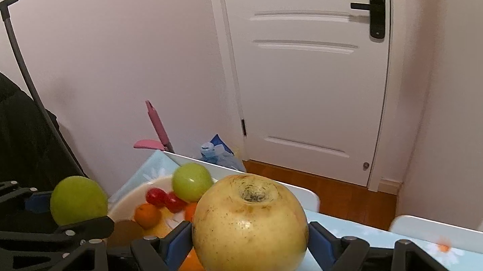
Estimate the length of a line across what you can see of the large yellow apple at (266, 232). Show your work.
True span ~ 5.8 cm
Opposite edges: (193, 232), (307, 232)
Span in pixels = 307 - 193 = 114 px
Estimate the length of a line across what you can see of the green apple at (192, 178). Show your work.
True span ~ 5.3 cm
Opposite edges: (177, 196), (203, 166)
Span in pixels = sqrt((203 - 177)**2 + (196 - 166)**2) = 40 px
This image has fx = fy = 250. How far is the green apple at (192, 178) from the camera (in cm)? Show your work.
Distance from the camera = focal length * true span / span in pixels = 250 * 5.3 / 40 = 33.1 cm
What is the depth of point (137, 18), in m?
0.741
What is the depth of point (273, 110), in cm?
132.2
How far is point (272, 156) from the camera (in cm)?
154.0
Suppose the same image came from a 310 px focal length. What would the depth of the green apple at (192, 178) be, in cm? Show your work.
Distance from the camera = focal length * true span / span in pixels = 310 * 5.3 / 40 = 41.1 cm
